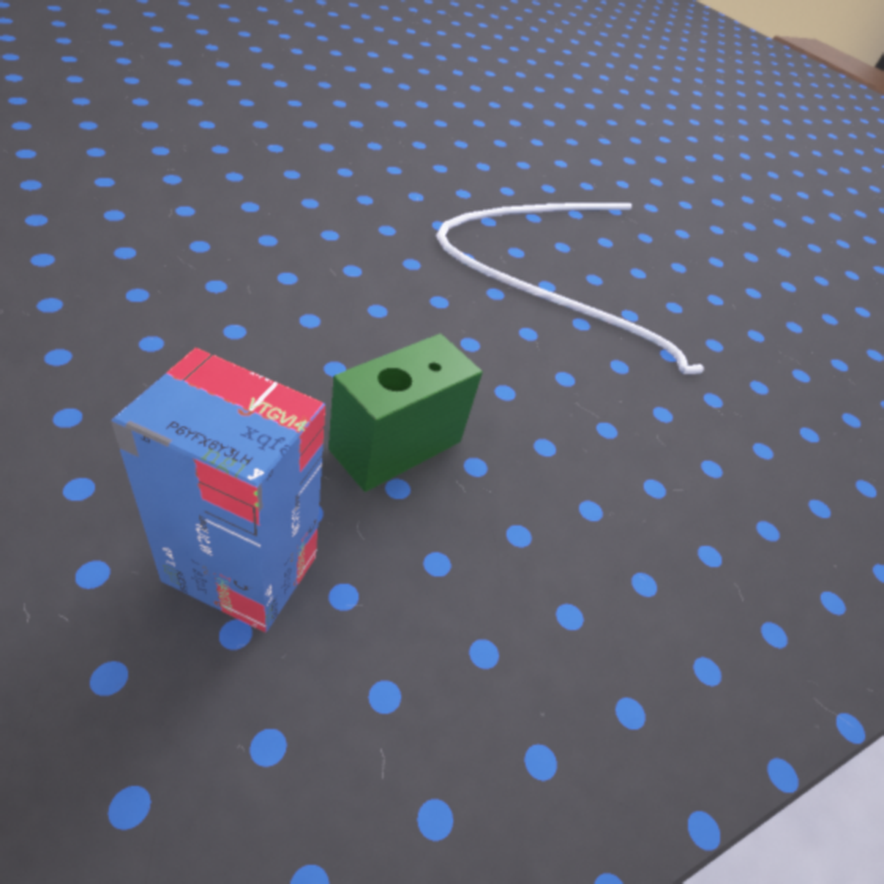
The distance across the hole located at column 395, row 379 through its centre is 1.5cm.
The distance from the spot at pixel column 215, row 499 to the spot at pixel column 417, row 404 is 10.5cm.
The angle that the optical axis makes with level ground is 47 deg.
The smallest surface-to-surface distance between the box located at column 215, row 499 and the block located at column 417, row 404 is 4.1cm.
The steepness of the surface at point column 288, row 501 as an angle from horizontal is 90 deg.
